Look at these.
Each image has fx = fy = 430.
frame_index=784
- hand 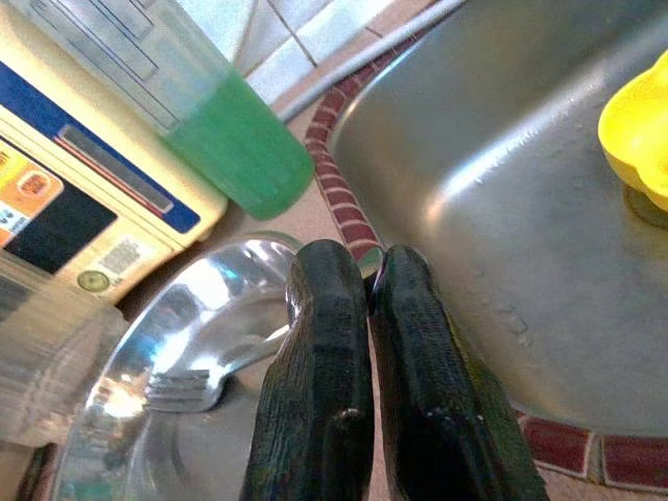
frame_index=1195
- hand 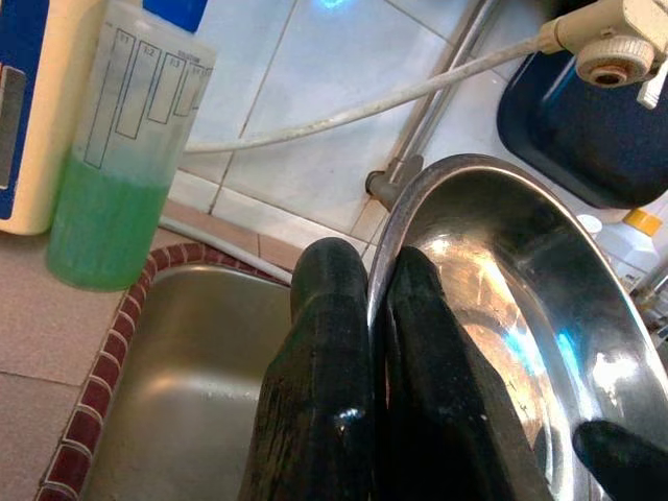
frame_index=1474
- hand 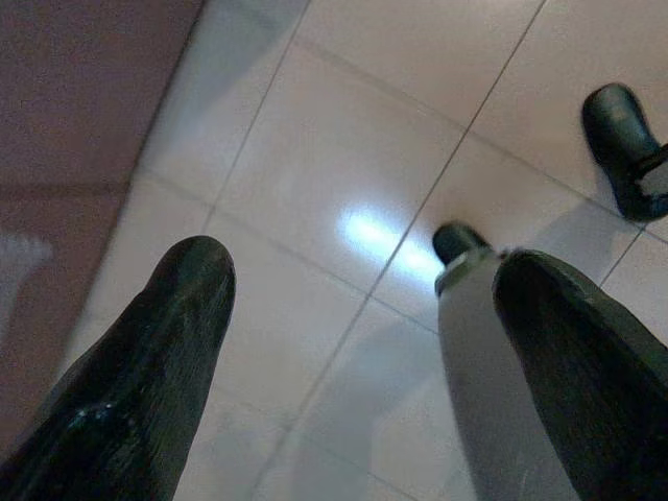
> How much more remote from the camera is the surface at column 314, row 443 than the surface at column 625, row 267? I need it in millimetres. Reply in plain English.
142 mm farther.
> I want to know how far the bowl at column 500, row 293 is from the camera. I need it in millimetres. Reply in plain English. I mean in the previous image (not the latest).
191 mm, roughly.
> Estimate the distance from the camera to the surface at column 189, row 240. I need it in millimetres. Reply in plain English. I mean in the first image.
Depth: 280 mm.
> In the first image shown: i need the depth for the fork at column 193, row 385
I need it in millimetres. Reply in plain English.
Looks like 225 mm.
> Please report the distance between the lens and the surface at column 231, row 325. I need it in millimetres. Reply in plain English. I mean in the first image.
Roughly 230 mm from the viewpoint.
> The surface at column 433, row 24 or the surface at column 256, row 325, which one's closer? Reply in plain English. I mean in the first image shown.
I'd say the surface at column 256, row 325.
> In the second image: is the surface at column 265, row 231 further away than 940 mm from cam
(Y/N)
N
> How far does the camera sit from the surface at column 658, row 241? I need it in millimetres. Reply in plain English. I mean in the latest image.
I'd say 613 mm.
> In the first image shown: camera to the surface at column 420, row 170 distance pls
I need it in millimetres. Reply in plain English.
I'd say 374 mm.
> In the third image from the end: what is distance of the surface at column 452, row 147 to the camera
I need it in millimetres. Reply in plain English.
Maybe 381 mm.
